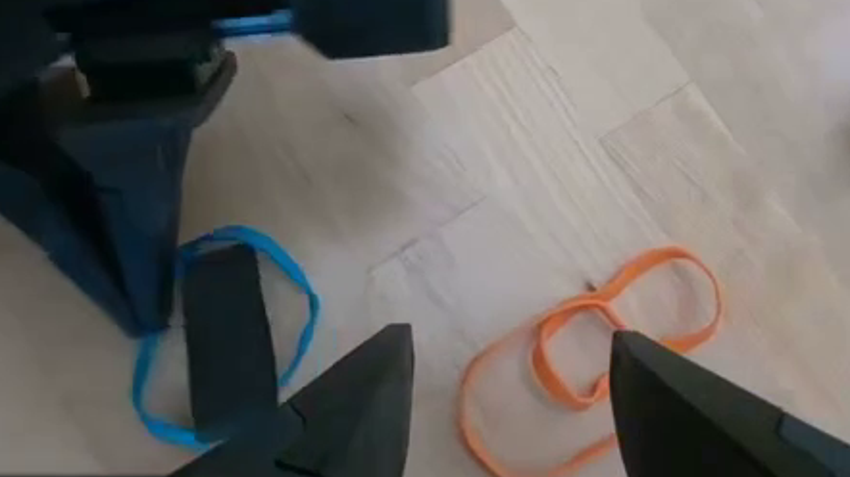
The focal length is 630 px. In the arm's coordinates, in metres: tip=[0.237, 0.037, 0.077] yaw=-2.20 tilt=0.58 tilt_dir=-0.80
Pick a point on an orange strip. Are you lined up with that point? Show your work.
Orange strip: at (547, 324)
Spot straight below the gripper: (461, 361)
Error right in the picture ≈ 0.028 m
Error up in the picture ≈ 0.012 m
Picture right, in the arm's axes = (cos(yaw), sin(yaw)) = (cos(-2.20), sin(-2.20)) = (-0.589, -0.808)
Picture up, in the arm's axes = (-sin(yaw), cos(yaw)) = (0.808, -0.589)
Move = error right × picture right + error up × picture up = 0.028 × (-0.589, -0.808) + 0.012 × (0.808, -0.589) = (-0.007, -0.030) m
Goal = tip + move = (0.237, 0.037) + (-0.007, -0.030) = (0.230, 0.007) m
Length of the move = √((-0.007)² + (-0.030)²) = 0.031 m
Lined up (within 0.02 m)? 0.031 ≥ 0.02, so no
